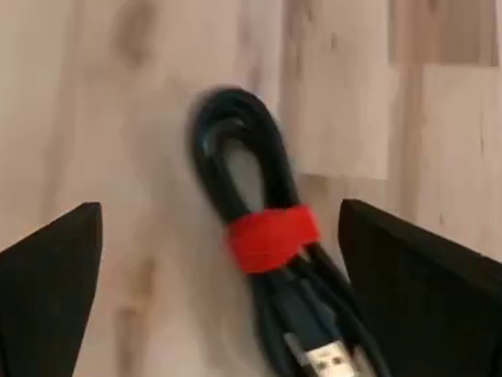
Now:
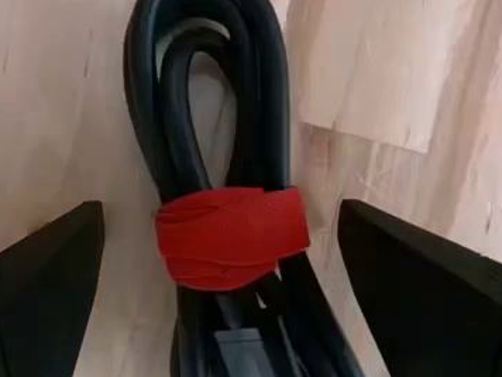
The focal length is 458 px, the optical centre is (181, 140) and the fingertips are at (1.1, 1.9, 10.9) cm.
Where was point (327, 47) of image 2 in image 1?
[307, 123]
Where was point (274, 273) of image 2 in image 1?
[298, 255]
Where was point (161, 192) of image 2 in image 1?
[224, 220]
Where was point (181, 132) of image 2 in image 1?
[227, 184]
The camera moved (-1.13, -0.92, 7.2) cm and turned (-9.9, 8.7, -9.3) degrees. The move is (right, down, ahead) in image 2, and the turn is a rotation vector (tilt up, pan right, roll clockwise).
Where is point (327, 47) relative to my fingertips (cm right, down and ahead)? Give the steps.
Match in image 1: (307, 123)
Lens distortion: small
Without the rotation = (307, 123) rotated by (9.9, -8.7, 9.3) degrees = (244, 59)
Shift in x = 244 - 327 = -83 px
Pixels from centre = 244 - 181 = 63 px
Depth = (focal length × move right - pixels from centre × move ahead) / shift = (458 × (-1.13) - 63 × 7.2) / (-83) = (-517.54 - 453.6) / (-83) = -971.14 / (-83) = 11.7 cm
Right of the camera = (x - centre x) × depth / focal length = (327 - 181) × 11.7 / 458 = 3.7 cm
Down from the camera = (y - centre y) × depth / focal length = (47 - 140) × 11.7 / 458 = -2.4 cm
From the fingertips = (right, down, depth) - fingertips = (3.7, -2.4, 11.7) - (1.1, 1.9, 10.9) = (2.6, -4.3, 0.8) cm
Between the fingers? no
